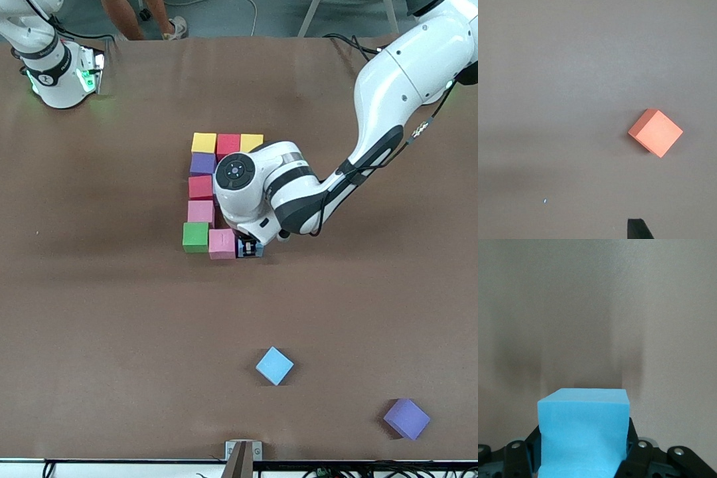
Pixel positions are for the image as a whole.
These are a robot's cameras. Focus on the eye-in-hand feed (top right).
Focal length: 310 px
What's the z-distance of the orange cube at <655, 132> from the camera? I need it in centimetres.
I'd estimate 55.0 cm.
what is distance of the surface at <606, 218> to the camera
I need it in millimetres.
The depth is 611 mm.
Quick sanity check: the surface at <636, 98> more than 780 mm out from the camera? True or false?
false
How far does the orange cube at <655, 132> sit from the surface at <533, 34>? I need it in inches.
Looks like 11.3 in.
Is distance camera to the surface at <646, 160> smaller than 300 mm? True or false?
false
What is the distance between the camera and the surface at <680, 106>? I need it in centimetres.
The camera is 61.4 cm from the surface at <680, 106>.
